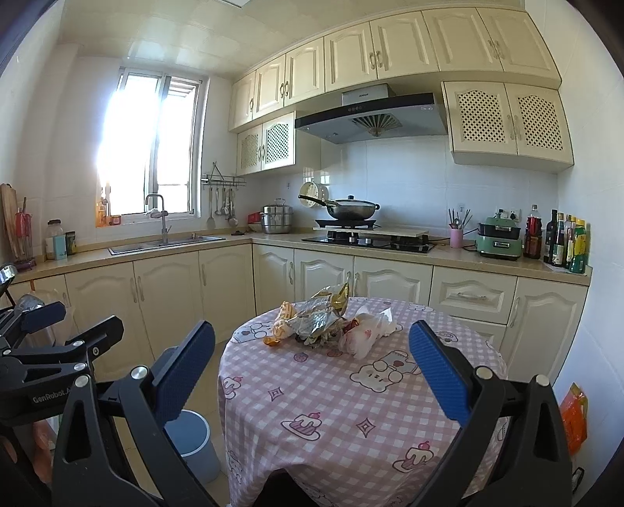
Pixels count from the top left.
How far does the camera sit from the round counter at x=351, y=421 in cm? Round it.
26
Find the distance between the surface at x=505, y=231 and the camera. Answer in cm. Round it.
82
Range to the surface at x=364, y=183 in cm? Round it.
173
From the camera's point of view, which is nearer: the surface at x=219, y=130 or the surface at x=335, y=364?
surface at x=335, y=364
